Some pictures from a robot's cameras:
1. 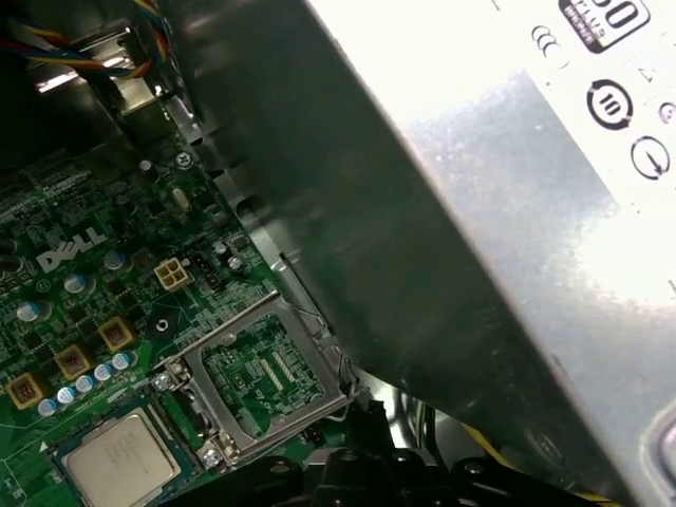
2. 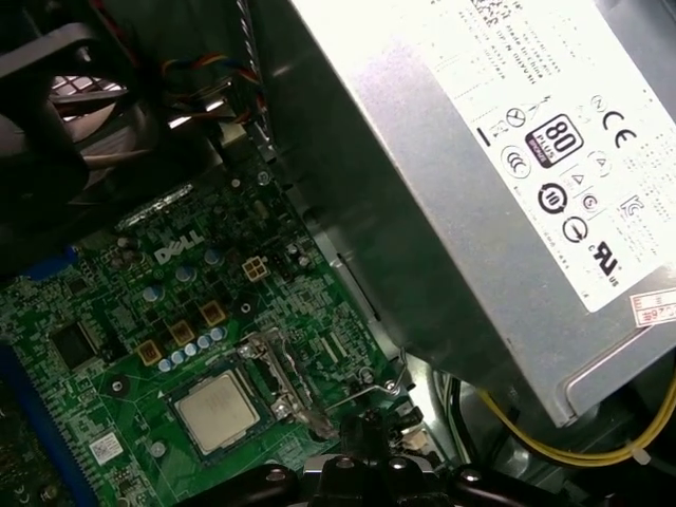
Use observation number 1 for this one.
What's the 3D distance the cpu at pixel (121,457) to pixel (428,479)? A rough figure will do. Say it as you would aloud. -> twelve centimetres
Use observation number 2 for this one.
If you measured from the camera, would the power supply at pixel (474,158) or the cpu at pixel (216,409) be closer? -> the power supply
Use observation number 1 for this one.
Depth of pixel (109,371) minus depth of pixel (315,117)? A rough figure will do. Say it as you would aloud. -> nine centimetres
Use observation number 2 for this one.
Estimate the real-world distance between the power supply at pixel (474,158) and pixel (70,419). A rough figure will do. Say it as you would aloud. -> twenty-three centimetres
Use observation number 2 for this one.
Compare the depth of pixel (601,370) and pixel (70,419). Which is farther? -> pixel (70,419)
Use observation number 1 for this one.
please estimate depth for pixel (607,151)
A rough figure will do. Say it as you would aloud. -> five centimetres
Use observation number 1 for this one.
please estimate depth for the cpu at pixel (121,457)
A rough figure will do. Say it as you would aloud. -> sixteen centimetres
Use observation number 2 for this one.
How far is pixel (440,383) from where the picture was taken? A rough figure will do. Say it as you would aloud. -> twenty-three centimetres
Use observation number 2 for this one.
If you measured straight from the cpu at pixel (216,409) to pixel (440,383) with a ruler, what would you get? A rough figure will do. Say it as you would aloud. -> twelve centimetres
